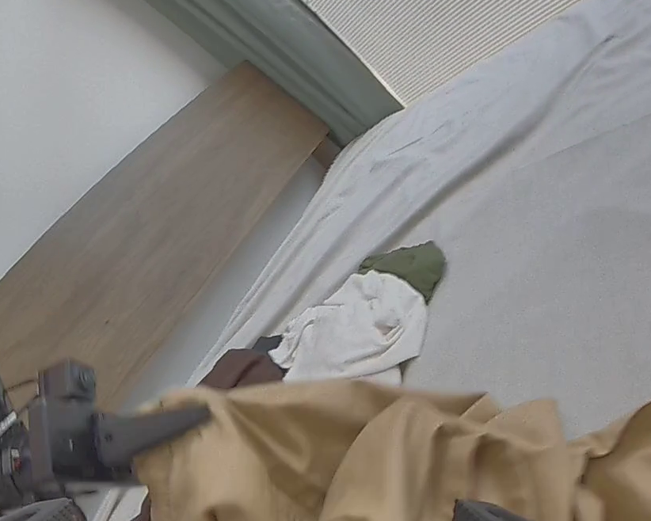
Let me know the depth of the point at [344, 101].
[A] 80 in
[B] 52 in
[B] 52 in
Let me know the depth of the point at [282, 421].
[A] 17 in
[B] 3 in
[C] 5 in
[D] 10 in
[D] 10 in
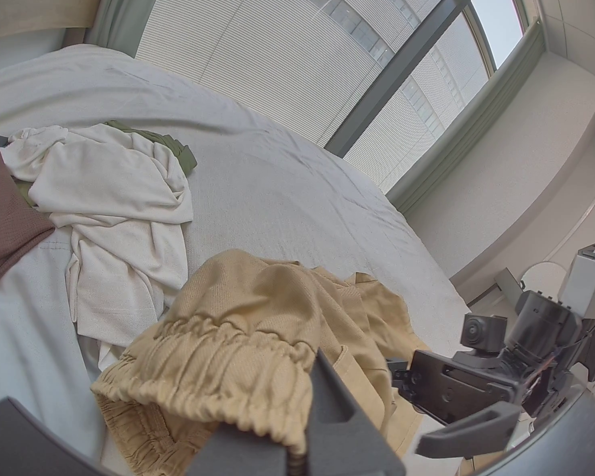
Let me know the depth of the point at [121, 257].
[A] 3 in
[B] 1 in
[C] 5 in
[C] 5 in
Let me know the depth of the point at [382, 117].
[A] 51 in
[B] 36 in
[A] 51 in
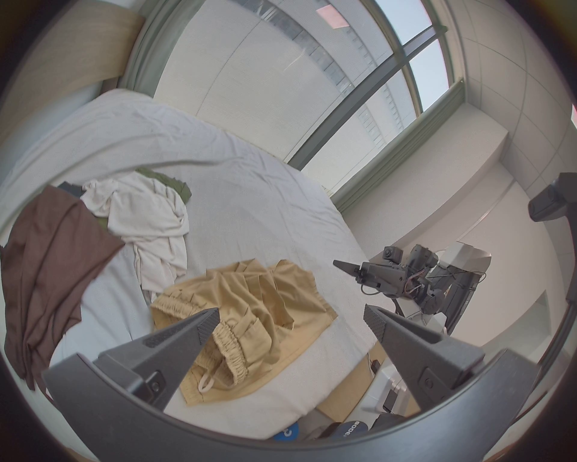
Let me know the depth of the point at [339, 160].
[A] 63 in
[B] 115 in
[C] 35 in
[A] 63 in
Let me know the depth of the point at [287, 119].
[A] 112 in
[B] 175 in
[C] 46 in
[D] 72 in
[C] 46 in
